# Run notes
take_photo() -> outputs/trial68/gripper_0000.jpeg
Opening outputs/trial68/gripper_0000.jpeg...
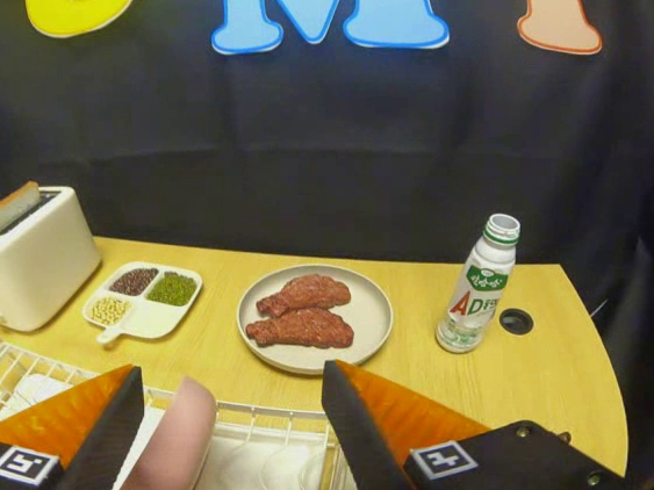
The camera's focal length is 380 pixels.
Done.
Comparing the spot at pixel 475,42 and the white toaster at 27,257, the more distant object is the spot at pixel 475,42.
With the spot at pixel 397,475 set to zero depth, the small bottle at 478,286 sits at 30 centimetres.
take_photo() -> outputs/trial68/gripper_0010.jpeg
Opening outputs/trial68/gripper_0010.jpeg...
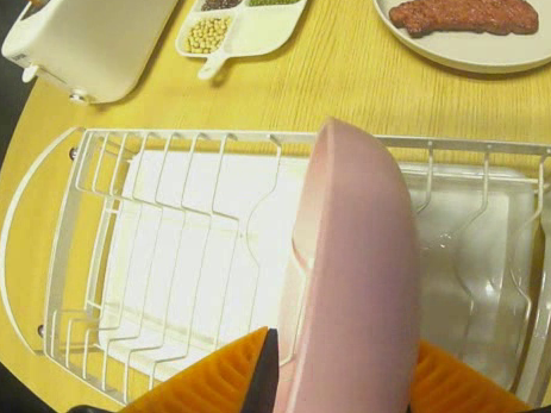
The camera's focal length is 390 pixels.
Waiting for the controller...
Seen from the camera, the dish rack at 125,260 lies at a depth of 36 centimetres.
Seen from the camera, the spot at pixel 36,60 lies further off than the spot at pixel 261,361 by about 23 centimetres.
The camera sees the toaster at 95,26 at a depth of 36 centimetres.
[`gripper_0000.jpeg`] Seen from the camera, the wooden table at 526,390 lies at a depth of 37 centimetres.
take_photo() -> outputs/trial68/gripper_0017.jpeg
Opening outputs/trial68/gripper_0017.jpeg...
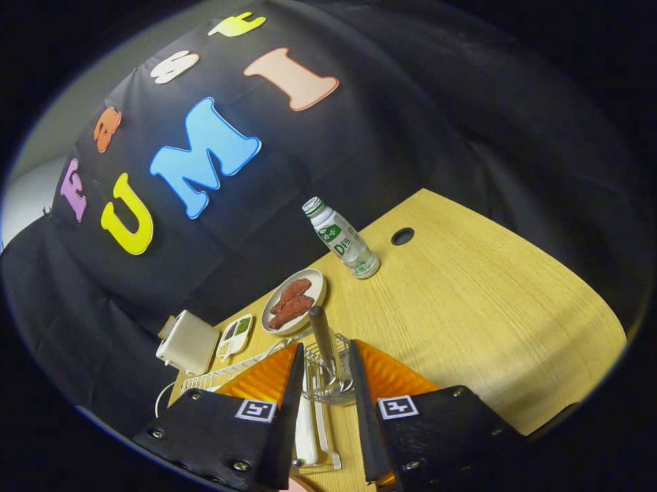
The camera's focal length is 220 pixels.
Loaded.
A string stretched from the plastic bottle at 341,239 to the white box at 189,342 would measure 58 centimetres.
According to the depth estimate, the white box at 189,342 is 52 centimetres from the camera.
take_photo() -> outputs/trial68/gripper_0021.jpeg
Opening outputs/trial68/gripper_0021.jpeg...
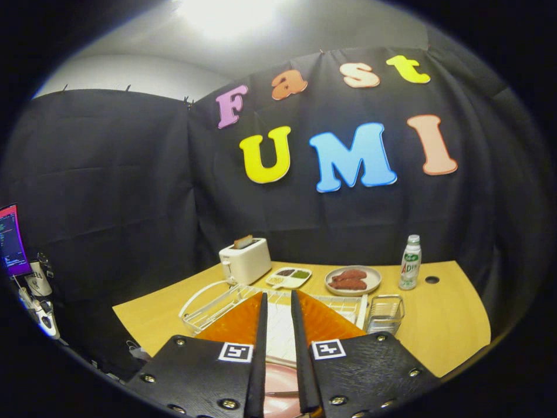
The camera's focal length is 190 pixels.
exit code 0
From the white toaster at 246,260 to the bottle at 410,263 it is 57 centimetres.
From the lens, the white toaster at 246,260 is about 70 centimetres away.
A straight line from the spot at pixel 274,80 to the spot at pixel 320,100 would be 37 centimetres long.
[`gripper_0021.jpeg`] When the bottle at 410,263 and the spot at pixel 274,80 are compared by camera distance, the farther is the spot at pixel 274,80.
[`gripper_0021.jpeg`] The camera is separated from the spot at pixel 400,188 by 67 centimetres.
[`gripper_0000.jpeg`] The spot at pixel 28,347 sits 39 centimetres from the camera.
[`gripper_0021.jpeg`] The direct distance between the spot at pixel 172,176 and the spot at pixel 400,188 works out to 128 centimetres.
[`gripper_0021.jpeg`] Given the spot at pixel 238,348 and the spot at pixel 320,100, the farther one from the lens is the spot at pixel 320,100.
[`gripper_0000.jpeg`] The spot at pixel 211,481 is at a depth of 27 centimetres.
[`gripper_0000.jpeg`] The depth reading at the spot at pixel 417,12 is 45 centimetres.
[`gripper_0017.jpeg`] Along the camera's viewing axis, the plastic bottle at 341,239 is 37 centimetres out.
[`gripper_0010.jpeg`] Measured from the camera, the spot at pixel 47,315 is 30 centimetres away.
